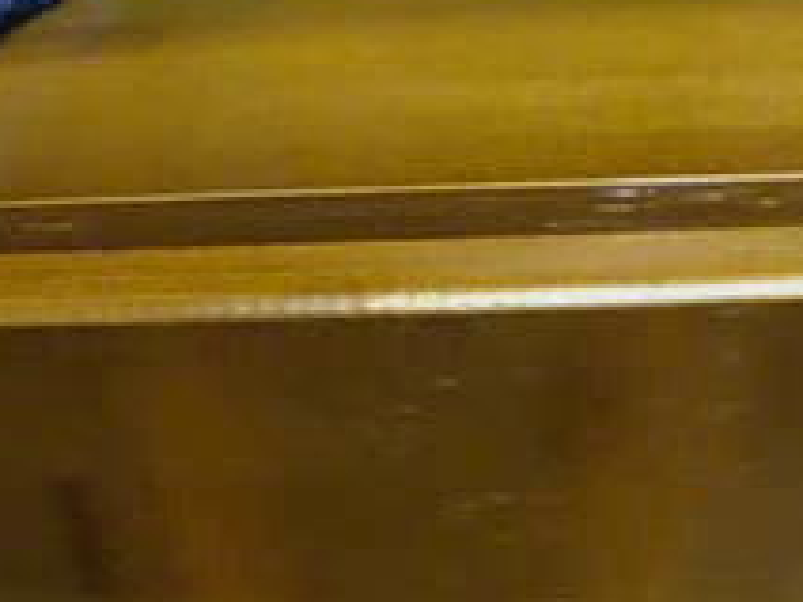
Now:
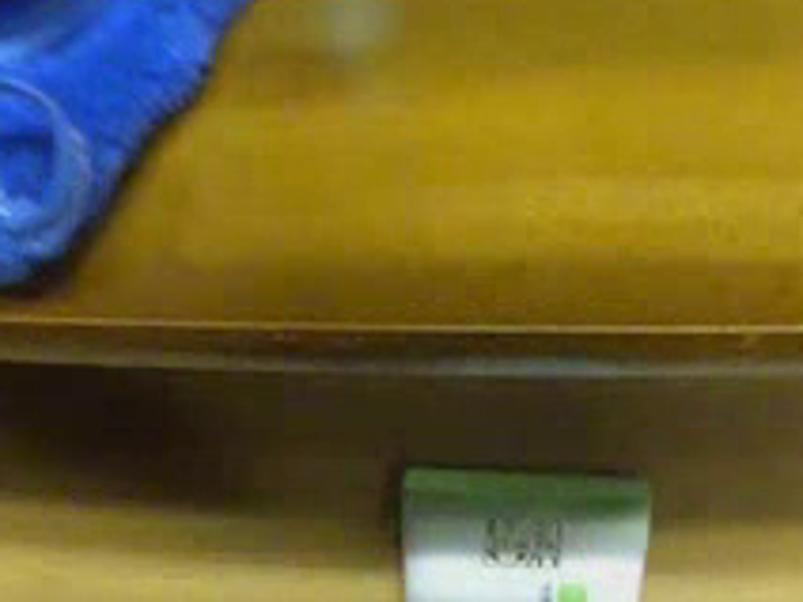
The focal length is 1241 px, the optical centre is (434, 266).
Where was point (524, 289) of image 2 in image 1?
[304, 169]
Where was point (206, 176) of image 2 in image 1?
out of view
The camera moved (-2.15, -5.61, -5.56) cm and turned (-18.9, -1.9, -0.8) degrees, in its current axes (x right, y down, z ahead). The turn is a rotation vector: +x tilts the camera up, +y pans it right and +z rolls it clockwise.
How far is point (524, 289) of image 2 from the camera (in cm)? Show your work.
Match in image 1: (304, 169)
Lens distortion: too large to triangulate
Depth ≈ 17.3 cm
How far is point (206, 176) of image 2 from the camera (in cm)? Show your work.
Match in image 1: out of view, so can't triangulate
Depth ≈ 19.4 cm
